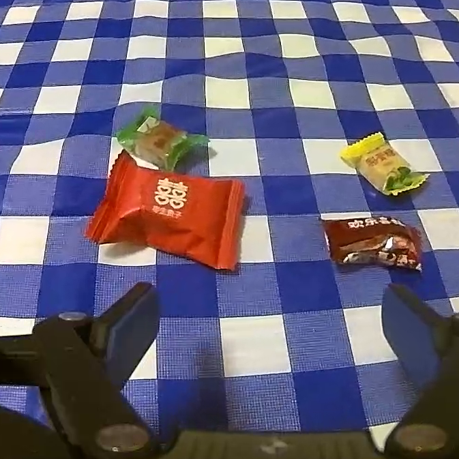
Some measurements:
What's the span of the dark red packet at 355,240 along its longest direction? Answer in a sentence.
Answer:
It's 4.6 cm long.
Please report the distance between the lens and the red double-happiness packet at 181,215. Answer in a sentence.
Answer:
I'd estimate 22.2 cm.
